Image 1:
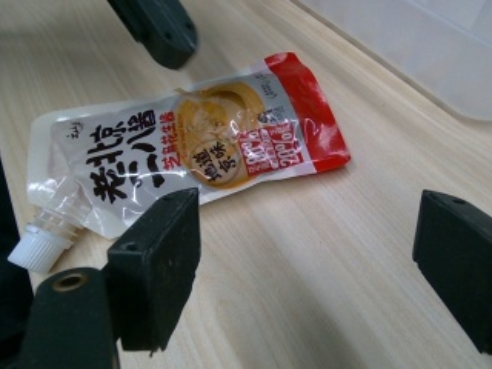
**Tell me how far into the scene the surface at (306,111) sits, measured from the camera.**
I'd say 0.177 metres.

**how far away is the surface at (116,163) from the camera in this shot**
Close to 0.173 metres.

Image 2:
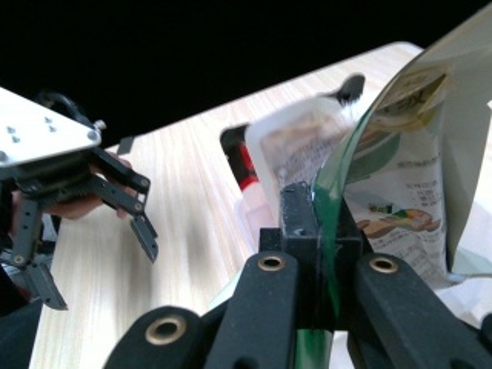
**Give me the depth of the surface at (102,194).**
Around 0.295 metres.

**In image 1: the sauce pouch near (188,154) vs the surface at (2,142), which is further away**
The more distant is the surface at (2,142).

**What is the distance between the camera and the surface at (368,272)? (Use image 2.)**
Approximately 0.066 metres.

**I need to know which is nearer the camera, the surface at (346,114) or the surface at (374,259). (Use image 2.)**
the surface at (374,259)

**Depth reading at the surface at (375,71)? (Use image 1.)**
Roughly 0.205 metres.

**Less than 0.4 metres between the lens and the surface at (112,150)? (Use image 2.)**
no

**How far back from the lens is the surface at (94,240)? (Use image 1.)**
Approximately 0.176 metres.

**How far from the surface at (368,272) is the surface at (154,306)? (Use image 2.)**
Best guess: 0.292 metres.

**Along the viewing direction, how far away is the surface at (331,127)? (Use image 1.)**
The camera is 0.173 metres from the surface at (331,127).

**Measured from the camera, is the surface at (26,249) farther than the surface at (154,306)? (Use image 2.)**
no

